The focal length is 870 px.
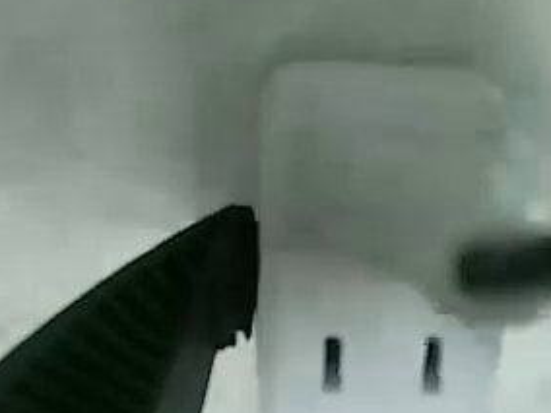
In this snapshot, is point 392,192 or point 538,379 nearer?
point 392,192

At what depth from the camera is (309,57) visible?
11.7cm

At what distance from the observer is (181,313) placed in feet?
0.351

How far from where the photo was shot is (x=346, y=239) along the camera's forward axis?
115 mm

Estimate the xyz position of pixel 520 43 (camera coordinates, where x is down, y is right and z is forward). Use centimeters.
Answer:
(-2.2, 3.3, 11.6)

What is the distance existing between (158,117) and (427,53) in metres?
0.038

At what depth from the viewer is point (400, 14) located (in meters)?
0.114

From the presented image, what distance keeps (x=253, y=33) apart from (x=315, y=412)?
0.052 m

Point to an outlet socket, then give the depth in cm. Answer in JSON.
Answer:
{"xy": [377, 342], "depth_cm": 11.8}

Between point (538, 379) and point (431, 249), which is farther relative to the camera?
point (538, 379)

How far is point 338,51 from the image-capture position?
116mm

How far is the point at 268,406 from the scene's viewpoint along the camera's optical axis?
0.124 metres

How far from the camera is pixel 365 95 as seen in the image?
0.367ft

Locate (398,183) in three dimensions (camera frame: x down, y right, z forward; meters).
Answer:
(-0.003, 0.016, 0.113)

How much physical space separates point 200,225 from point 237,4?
0.031 metres

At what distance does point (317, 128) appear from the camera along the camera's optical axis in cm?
11.3

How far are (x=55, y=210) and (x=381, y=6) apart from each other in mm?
55
